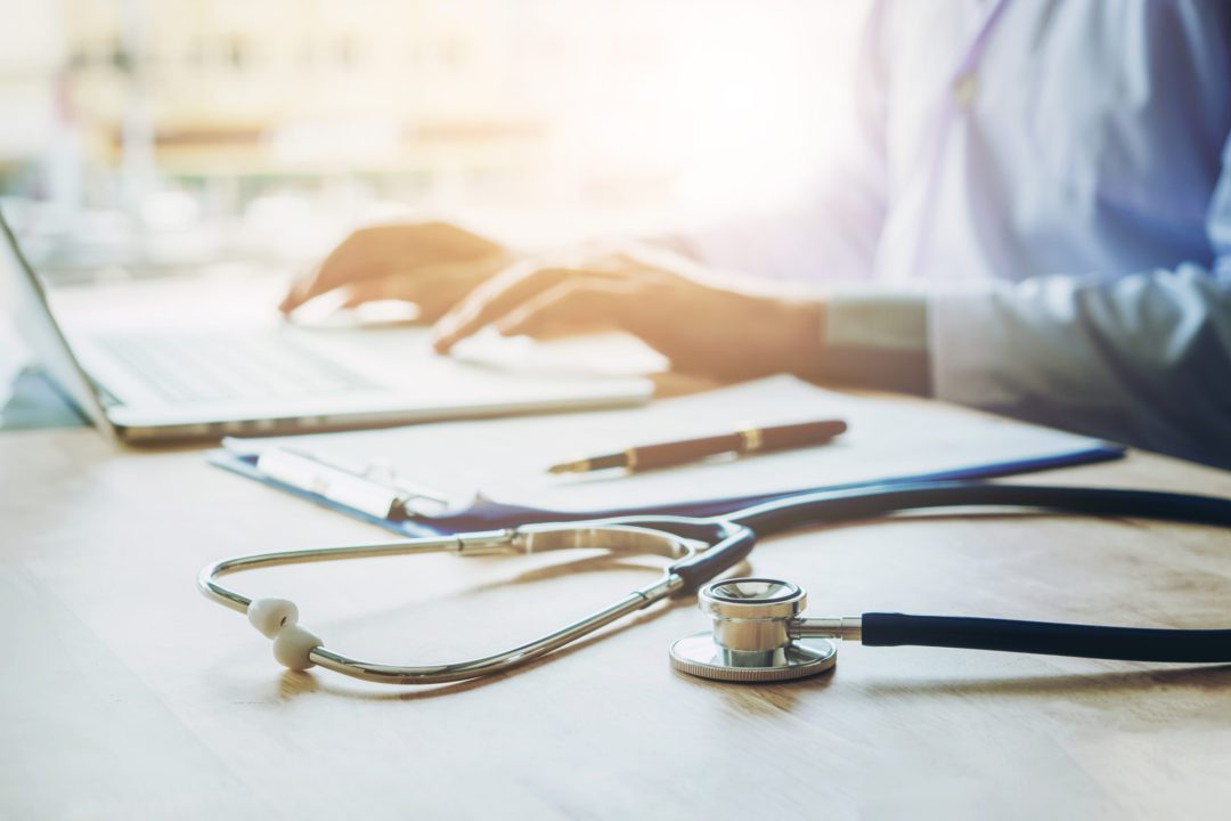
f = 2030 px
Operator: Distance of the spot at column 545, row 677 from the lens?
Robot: The spot at column 545, row 677 lies at roughly 521 mm from the camera.
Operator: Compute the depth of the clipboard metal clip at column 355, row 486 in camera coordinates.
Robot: The clipboard metal clip at column 355, row 486 lies at roughly 652 mm from the camera.
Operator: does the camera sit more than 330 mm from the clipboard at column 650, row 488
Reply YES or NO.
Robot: YES.
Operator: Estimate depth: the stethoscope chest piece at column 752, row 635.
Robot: In this image, the depth of the stethoscope chest piece at column 752, row 635 is roughly 522 mm.
